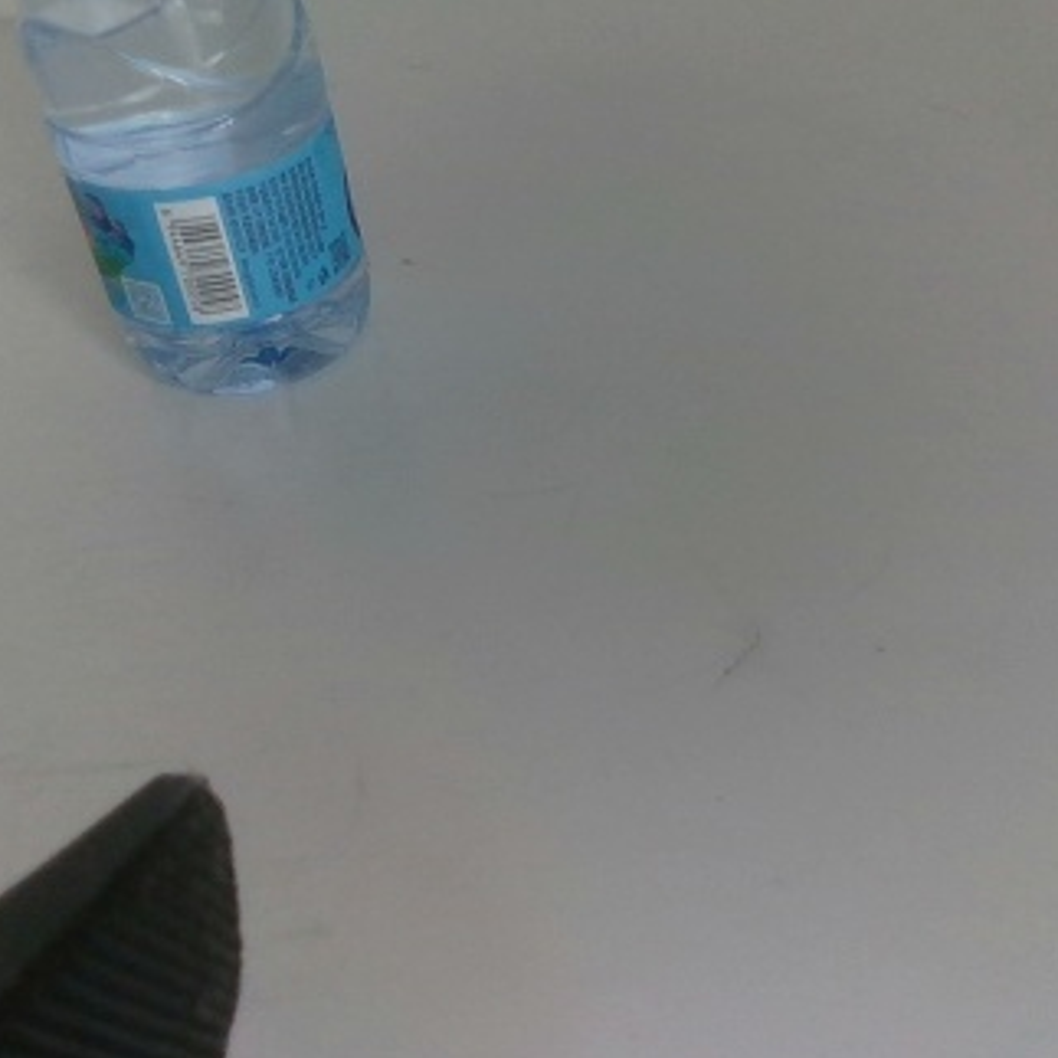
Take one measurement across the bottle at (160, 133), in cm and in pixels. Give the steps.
Actual size ~ 6.4 cm
Endpoints: (63, 165), (322, 82)
Apparent size = sqrt((322 - 63)**2 + (165 - 82)**2) = 272 px
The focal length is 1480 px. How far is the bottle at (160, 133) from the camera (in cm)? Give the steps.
Depth = focal length * actual size / apparent size = 1480 * 6.4 / 272 = 34.8 cm
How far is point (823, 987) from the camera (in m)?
0.237
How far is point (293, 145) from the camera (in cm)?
35.2
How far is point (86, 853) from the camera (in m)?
0.100
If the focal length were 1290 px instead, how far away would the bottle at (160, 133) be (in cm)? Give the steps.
Depth = focal length * actual size / apparent size = 1290 * 6.4 / 272 = 30.4 cm
